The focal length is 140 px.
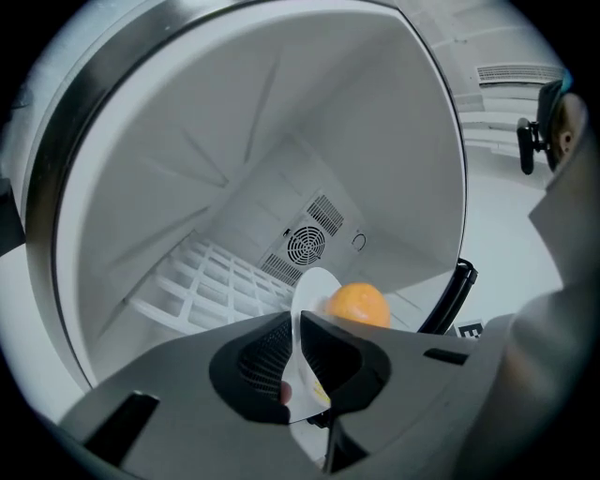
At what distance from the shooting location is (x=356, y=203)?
289mm

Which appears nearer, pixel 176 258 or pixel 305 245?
pixel 176 258

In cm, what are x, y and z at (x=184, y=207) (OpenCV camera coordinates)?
(-7.5, -2.1, 7.6)

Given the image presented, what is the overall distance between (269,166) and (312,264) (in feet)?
0.683

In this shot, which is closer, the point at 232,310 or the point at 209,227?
the point at 232,310

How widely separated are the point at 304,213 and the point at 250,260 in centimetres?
13.1

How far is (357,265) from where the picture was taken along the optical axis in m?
0.354

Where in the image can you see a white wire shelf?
(217, 287)

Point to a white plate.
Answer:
(314, 287)

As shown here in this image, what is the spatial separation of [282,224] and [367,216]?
0.195 metres

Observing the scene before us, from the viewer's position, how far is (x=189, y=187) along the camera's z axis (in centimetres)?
6.5

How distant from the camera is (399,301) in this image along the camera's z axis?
240 mm

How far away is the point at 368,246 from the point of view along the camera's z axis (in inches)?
13.99

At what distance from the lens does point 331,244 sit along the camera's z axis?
1.004 ft

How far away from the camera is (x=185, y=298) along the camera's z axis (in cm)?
8.0

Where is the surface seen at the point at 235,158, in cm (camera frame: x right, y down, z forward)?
(-5.5, -7.0, 10.7)

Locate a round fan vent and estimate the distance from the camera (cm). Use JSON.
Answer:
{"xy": [307, 245], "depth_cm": 26.7}

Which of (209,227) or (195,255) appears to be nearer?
(195,255)

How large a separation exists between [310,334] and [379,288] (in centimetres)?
26.5

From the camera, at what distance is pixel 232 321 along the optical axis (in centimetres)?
9.7
